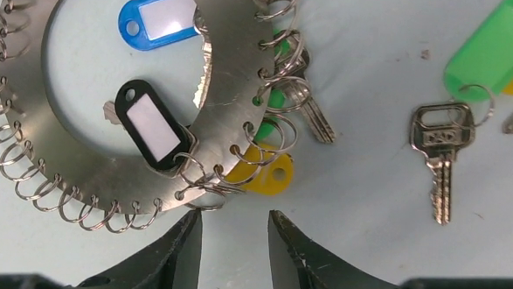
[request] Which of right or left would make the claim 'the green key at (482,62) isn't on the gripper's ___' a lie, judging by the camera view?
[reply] right
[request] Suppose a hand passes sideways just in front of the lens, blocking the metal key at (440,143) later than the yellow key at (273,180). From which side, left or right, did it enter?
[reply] left
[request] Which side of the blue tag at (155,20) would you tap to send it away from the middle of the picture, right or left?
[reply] right
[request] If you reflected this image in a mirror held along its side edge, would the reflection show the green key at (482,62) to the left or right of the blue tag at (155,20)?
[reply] left
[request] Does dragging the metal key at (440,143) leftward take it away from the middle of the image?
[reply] no
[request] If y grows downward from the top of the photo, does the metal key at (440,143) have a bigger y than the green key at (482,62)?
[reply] yes
